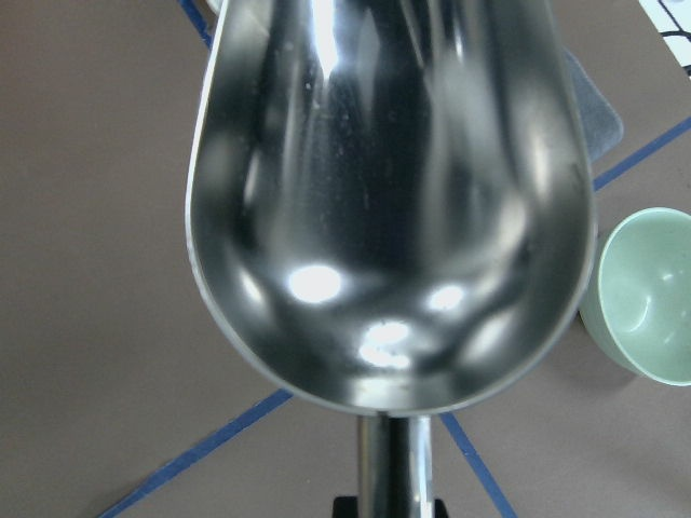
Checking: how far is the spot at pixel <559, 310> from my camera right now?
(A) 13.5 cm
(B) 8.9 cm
A
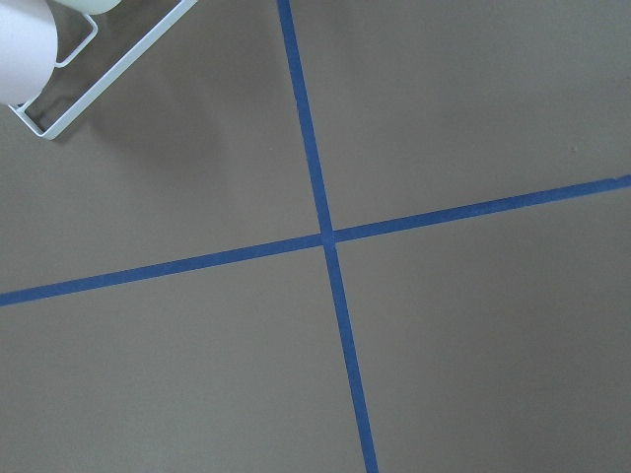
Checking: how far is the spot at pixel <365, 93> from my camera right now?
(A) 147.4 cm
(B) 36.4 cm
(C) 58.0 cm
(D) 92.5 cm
B
